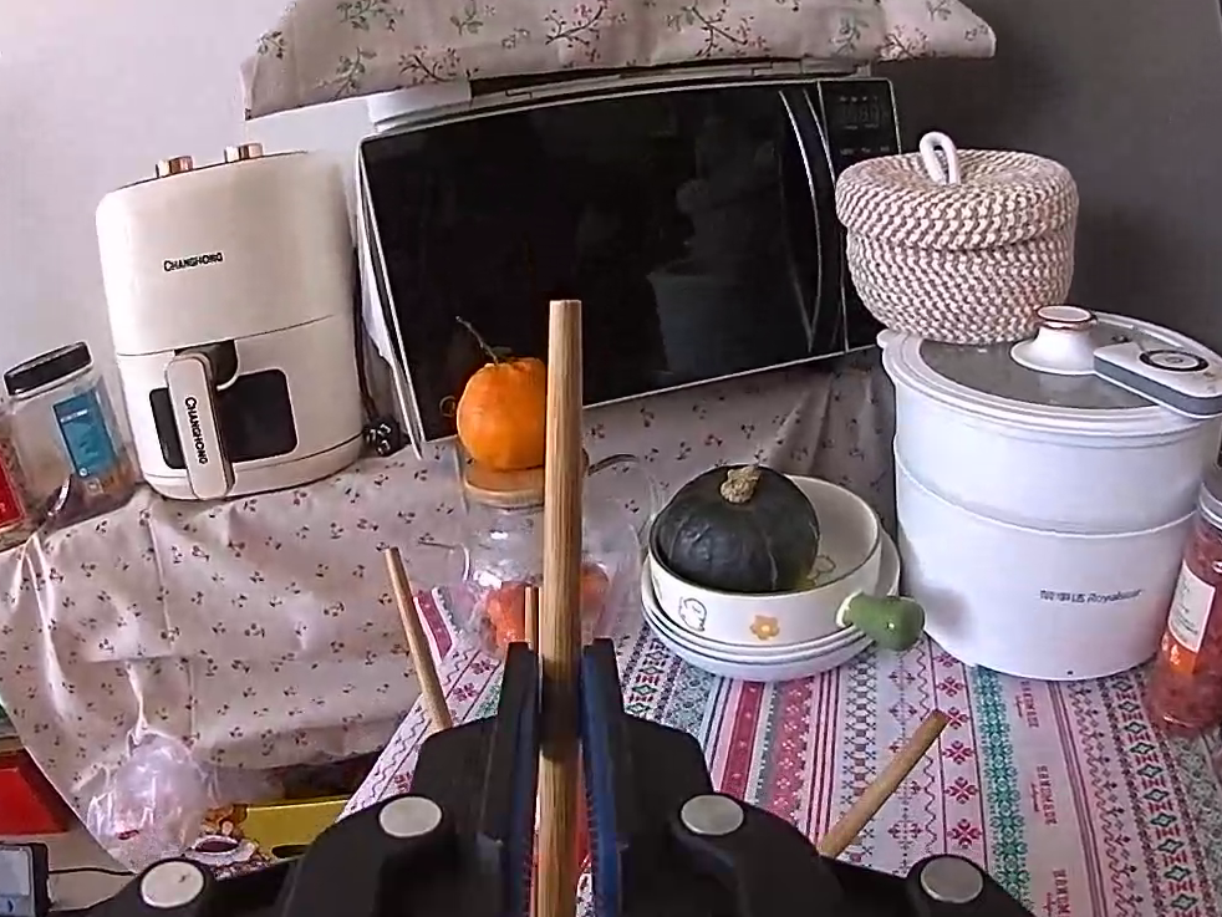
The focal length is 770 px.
> Looking at the picture, what's the actual width of the dark squash in inches? A rough figure will do.
Approx. 4 in.
> Pick the nearer of the white cooker and the dark squash.
The white cooker.
